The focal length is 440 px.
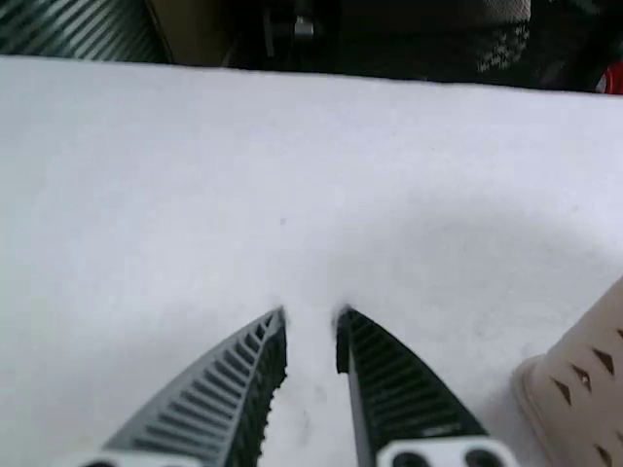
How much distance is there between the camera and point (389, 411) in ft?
0.299

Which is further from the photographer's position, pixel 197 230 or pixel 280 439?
pixel 197 230

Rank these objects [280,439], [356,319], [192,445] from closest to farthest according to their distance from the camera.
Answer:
[192,445] < [356,319] < [280,439]

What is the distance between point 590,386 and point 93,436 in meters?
0.192

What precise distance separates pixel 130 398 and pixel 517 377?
0.171 metres

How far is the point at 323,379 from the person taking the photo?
0.646 ft

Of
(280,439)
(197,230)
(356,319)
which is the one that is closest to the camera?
(356,319)

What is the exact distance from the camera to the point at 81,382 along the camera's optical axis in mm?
196

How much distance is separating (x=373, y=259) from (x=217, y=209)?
0.311ft

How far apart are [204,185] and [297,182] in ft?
0.187

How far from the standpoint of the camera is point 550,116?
0.321m

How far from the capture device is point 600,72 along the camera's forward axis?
0.591 meters

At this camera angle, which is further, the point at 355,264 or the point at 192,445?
the point at 355,264

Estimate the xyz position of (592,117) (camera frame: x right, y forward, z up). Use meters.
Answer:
(0.209, 0.320, 0.080)

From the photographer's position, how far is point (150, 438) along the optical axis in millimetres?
83

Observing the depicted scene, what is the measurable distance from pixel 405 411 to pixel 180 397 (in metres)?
0.047

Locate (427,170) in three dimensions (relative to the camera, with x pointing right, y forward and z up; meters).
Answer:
(0.081, 0.287, 0.037)

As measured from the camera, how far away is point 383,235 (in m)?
0.251

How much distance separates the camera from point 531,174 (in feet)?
0.932

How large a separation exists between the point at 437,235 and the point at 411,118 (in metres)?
0.108

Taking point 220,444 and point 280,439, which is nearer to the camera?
point 220,444

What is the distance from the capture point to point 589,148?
0.986ft

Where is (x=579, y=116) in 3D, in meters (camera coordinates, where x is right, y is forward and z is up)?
(0.200, 0.321, 0.081)
